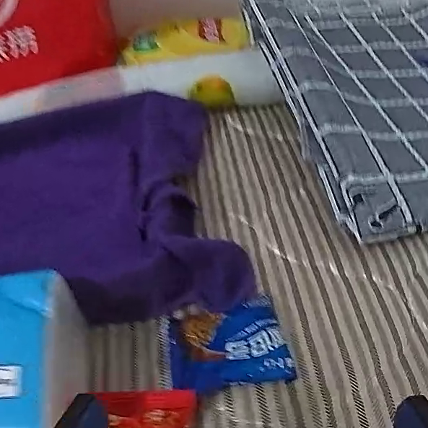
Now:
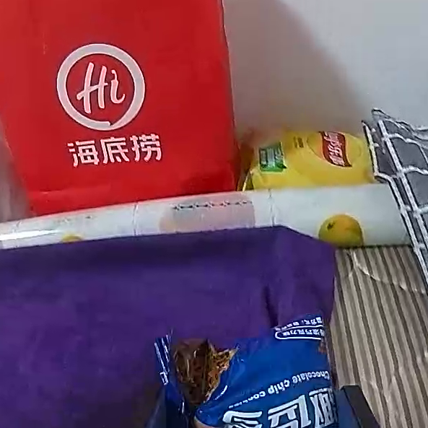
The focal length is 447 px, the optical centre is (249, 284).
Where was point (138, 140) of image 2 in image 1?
[14, 36]
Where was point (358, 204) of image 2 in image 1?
[228, 67]
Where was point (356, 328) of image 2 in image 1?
[226, 175]
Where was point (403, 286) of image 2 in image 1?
[278, 137]
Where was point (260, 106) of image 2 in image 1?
[139, 4]
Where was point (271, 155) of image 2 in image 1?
[145, 39]
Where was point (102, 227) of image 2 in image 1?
out of view
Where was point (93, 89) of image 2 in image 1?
out of view
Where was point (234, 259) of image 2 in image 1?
[104, 128]
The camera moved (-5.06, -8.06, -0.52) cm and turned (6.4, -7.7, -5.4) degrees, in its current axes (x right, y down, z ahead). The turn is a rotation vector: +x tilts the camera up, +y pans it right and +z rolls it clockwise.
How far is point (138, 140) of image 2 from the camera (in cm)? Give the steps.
Match in image 1: (14, 36)
Lens distortion: too large to triangulate
Depth ≈ 38.8 cm
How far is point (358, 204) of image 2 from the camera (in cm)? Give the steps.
Match in image 1: (228, 67)
Lens distortion: too large to triangulate
Depth ≈ 39.4 cm
